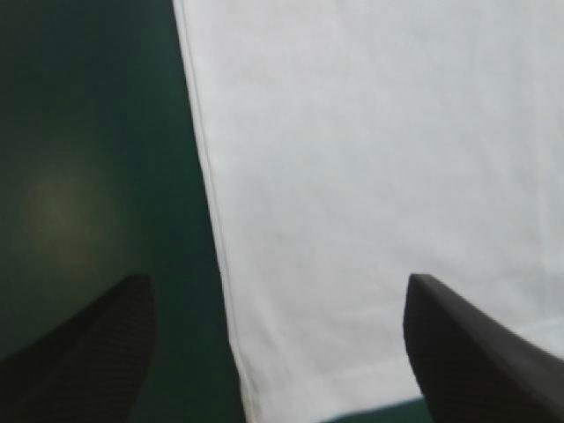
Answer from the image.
nearer item, the spot at x=192, y=40 vs the spot at x=530, y=339: spot at x=192, y=40
dist the T-shirt @ x=380, y=159 to the spot at x=233, y=361 (cm): 12.3
the T-shirt @ x=380, y=159 depth from viewpoint (cm): 21.2
sensor-to-spot at x=278, y=118 distance (cm): 20.4
the spot at x=233, y=361 camera range (cm): 21.5
Euclidean distance the spot at x=530, y=339 to the spot at x=269, y=195 (cm): 15.8
direct distance the spot at x=278, y=118–the spot at x=374, y=346 (cm): 12.4
